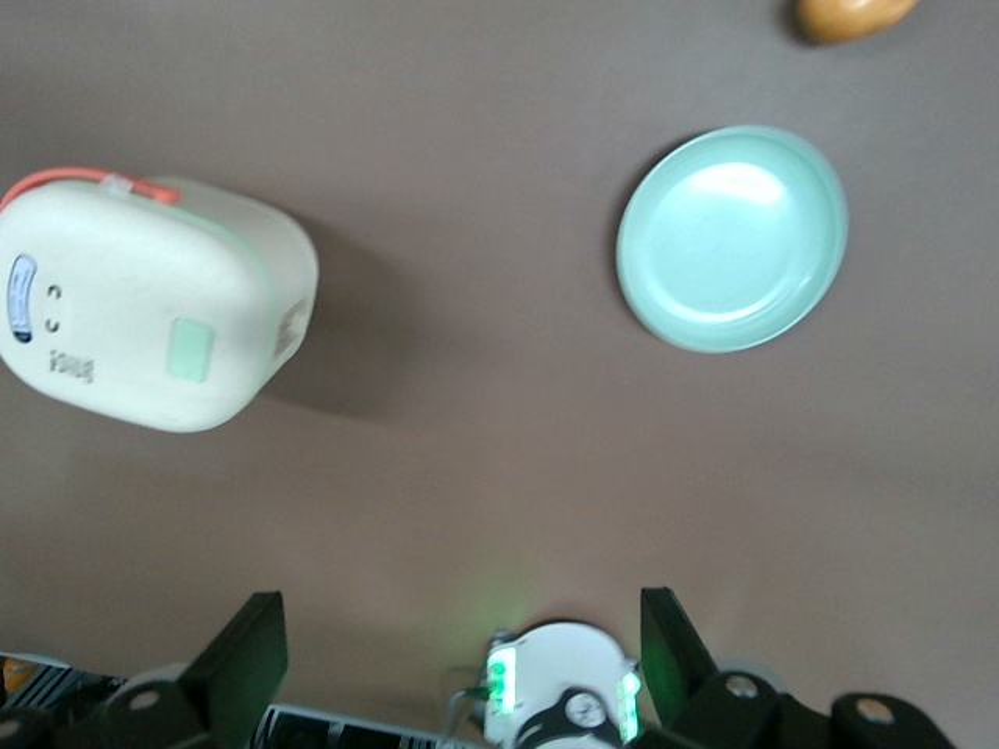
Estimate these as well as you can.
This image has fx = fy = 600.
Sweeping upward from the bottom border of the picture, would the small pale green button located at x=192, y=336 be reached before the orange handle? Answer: yes
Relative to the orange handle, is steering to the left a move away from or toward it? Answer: toward
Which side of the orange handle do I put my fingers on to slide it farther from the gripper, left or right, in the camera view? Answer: right
